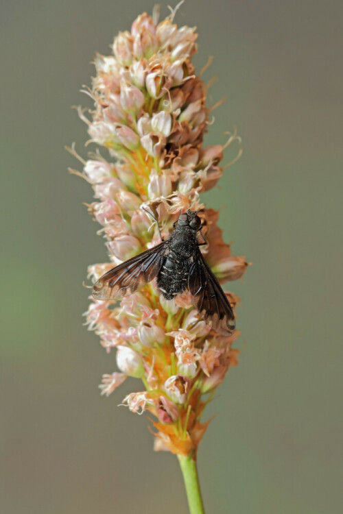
physical length of the pink inflorescence ... 50 millimetres.
the pink inflorescence grasp width ... 13 millimetres.
the flower bud located at (230, 268) camera distance ... 104 millimetres.
